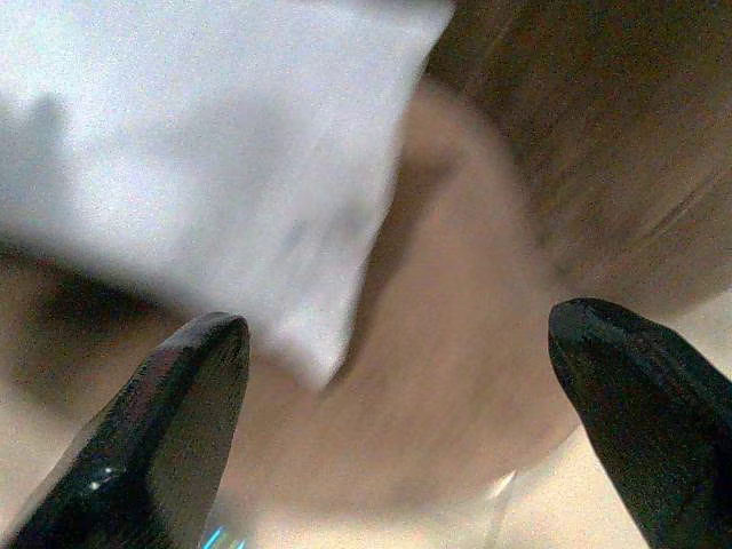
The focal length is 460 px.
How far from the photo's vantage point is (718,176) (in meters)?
0.299

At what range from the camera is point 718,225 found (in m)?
0.307

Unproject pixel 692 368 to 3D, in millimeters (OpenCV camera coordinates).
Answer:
(48, 15, 67)

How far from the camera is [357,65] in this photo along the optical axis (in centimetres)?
32.4

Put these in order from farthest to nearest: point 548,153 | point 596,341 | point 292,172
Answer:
point 548,153 → point 292,172 → point 596,341

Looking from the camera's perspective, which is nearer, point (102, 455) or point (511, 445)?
point (102, 455)

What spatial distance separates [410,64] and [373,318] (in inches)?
7.80

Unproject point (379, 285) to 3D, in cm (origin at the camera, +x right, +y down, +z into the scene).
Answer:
(1.2, 1.5, 39.3)

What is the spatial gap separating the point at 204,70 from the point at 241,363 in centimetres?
25.2

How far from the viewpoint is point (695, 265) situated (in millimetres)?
326

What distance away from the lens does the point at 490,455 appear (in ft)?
1.215

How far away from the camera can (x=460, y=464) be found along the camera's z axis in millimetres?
364

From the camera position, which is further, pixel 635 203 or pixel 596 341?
pixel 635 203

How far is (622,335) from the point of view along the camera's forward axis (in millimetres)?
76

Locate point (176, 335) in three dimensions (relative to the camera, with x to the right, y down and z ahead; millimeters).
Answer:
(-35, 13, 86)

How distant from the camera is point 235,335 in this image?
9.3cm

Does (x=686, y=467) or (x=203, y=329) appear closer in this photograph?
(x=686, y=467)

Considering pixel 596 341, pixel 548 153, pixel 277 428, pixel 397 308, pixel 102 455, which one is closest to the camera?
pixel 102 455

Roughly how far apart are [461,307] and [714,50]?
0.827 feet

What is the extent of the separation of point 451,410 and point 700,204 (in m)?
0.229

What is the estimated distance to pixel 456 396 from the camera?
1.217 feet

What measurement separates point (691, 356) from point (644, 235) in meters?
0.316

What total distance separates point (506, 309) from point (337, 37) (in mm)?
264
